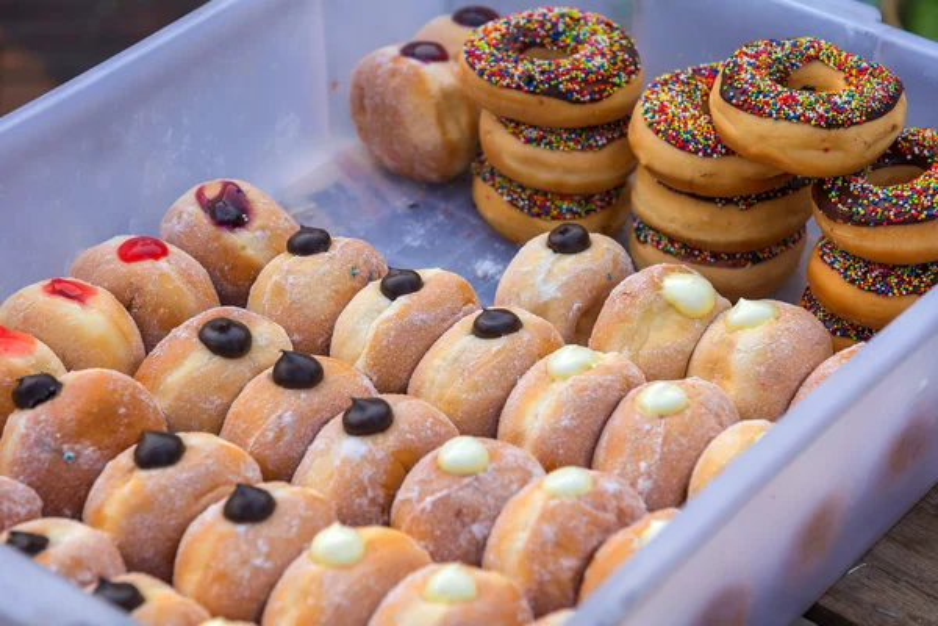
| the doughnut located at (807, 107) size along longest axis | 9.3 cm |
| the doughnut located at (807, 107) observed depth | 87.8 cm |
